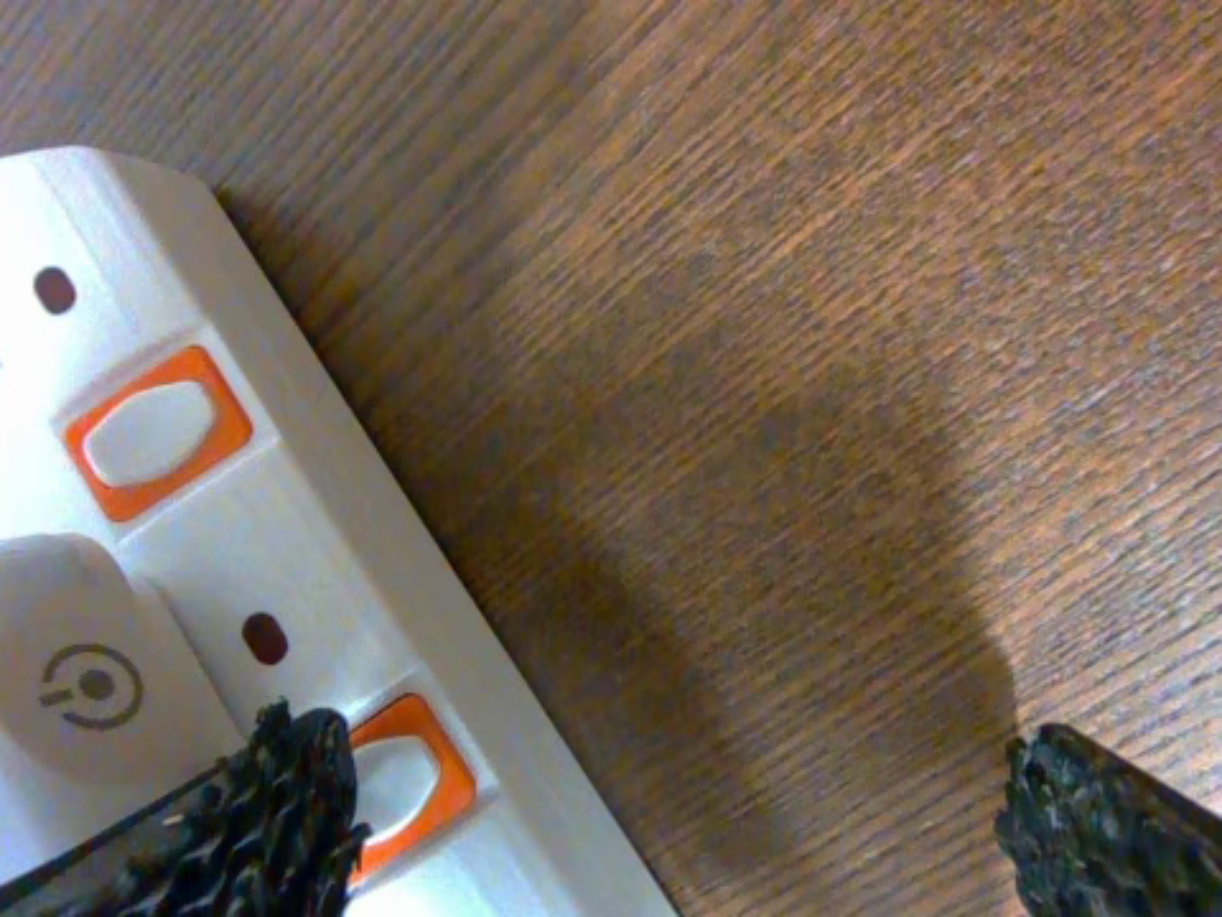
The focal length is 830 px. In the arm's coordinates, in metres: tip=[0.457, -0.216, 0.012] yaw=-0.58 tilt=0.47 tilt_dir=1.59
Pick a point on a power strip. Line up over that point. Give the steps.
Power strip: pixel (118, 408)
Spot straight below the gripper: (731, 705)
Gap right in the image ≈ -0.075 m
Gap up in the image ≈ 0.039 m
Image right, in the arm's axes = (cos(yaw), sin(yaw)) = (cos(-0.58), sin(-0.58)) = (0.836, -0.548)
Image up, in the arm's axes = (-sin(yaw), cos(yaw)) = (0.548, 0.836)
Move = gap right × image right + gap up × image up = -0.075 × (0.836, -0.548) + 0.039 × (0.548, 0.836) = (-0.041, 0.074) m
Target = tip + move = (0.457, -0.216) + (-0.041, 0.074) = (0.416, -0.142) m
Length of the move = √((-0.041)² + 0.074²) = 0.085 m
Lined up before moving (within 0.02 m)? 0.085 ≥ 0.02, so no
